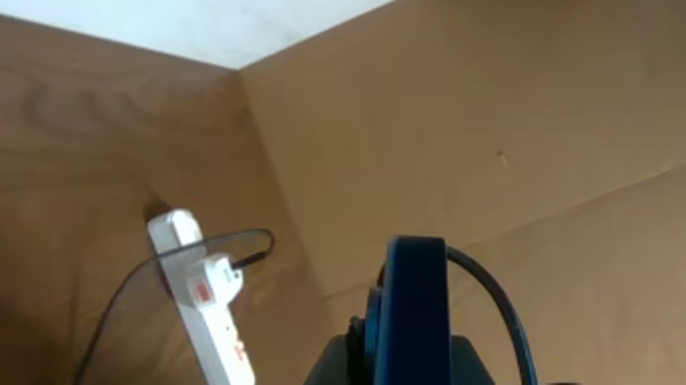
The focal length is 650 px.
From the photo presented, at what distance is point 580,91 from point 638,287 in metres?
0.310

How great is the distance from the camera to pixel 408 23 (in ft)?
3.333

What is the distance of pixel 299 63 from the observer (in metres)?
1.073

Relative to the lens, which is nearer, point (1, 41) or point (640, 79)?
point (1, 41)

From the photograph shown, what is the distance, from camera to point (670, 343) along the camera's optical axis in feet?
3.127

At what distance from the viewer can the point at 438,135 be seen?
3.354 ft

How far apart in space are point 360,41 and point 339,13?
6.8 centimetres

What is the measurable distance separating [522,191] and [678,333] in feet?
1.028

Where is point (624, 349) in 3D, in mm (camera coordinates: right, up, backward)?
(430, -239, -974)

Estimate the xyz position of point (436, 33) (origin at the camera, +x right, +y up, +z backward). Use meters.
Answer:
(0.149, 0.252, -1.005)

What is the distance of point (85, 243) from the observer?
1.928 feet

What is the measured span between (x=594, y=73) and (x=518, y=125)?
13.8cm

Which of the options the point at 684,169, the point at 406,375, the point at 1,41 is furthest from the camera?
the point at 684,169

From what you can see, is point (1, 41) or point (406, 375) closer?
point (406, 375)

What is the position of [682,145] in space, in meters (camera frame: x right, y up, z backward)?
(0.503, 0.069, -0.916)

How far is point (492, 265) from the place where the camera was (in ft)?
3.347

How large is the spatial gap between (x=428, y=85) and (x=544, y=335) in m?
0.431

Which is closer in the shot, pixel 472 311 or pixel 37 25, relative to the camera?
pixel 37 25

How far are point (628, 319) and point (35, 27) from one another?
871 mm

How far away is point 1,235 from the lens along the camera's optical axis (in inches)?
19.71

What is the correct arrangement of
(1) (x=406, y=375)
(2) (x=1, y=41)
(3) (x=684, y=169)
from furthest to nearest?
(3) (x=684, y=169) > (2) (x=1, y=41) > (1) (x=406, y=375)

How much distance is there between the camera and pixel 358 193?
1.070 m

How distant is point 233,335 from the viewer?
28.60 inches
